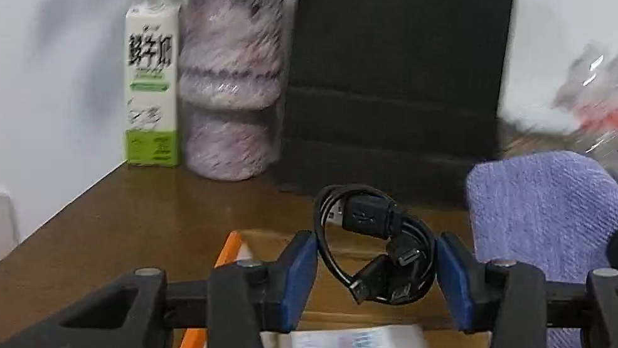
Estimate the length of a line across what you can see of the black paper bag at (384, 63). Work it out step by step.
True span ≈ 24.7 cm
Edge pixels: (290, 53), (503, 77)
Apparent span = √((503 - 290)² + (77 - 53)²) = 214 px
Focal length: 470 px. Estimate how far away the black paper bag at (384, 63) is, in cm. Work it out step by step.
Depth = focal length · true span / apparent span = 470 · 24.7 / 214 = 54.2 cm
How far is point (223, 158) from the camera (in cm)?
55.7
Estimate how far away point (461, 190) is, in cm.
55.8
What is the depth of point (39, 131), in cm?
66.0
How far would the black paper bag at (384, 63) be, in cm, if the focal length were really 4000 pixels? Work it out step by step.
Depth = focal length · true span / apparent span = 4000 · 24.7 / 214 = 461.7 cm
